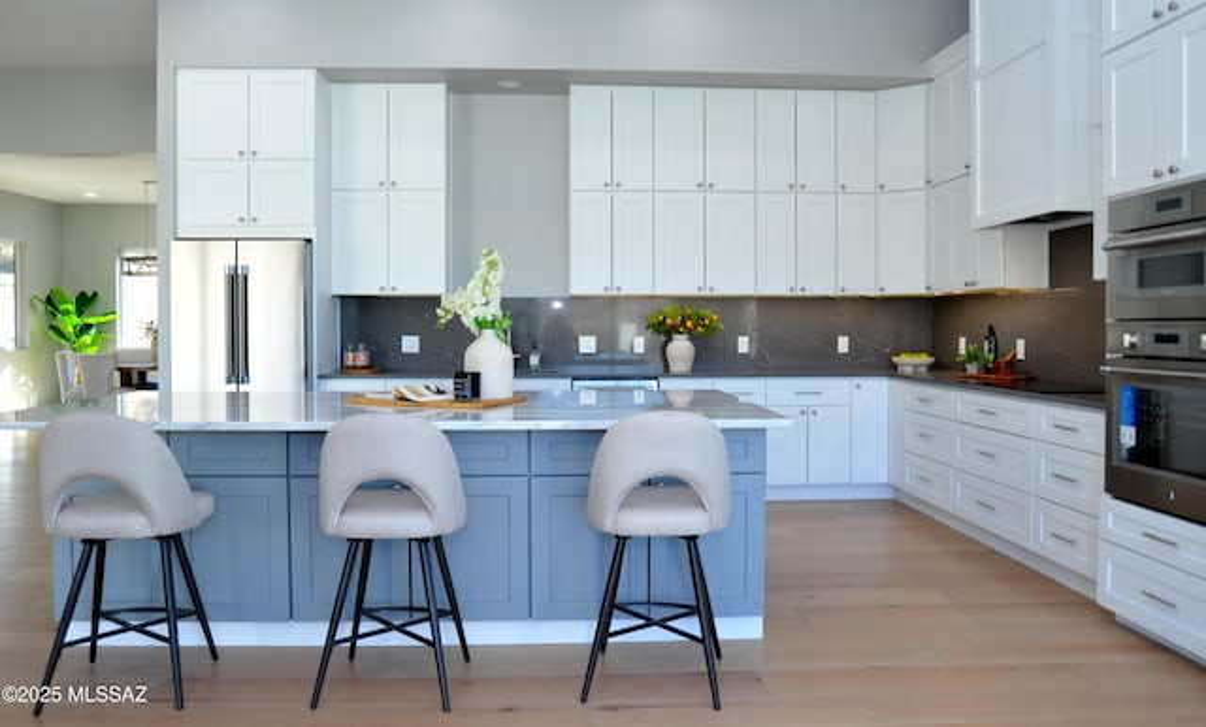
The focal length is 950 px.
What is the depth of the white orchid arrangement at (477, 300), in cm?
363.9
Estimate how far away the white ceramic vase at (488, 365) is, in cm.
370.5
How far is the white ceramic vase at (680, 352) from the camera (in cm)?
615.2
